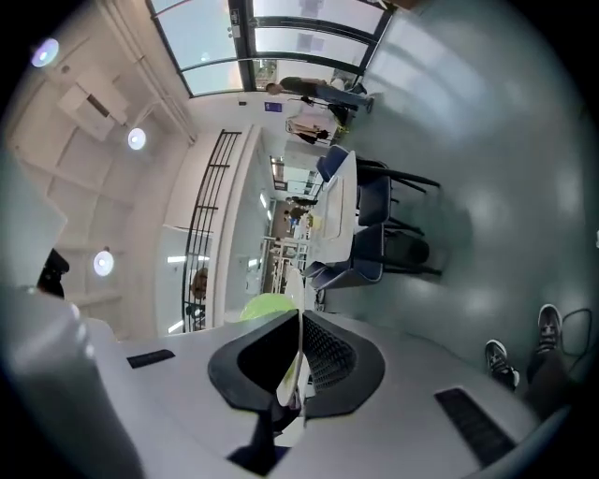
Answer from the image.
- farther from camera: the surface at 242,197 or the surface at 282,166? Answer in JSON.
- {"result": "surface at 282,166"}
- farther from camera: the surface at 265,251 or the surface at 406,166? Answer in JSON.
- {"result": "surface at 265,251"}
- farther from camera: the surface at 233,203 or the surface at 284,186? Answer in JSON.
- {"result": "surface at 284,186"}
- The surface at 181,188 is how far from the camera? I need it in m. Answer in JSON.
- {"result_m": 3.32}
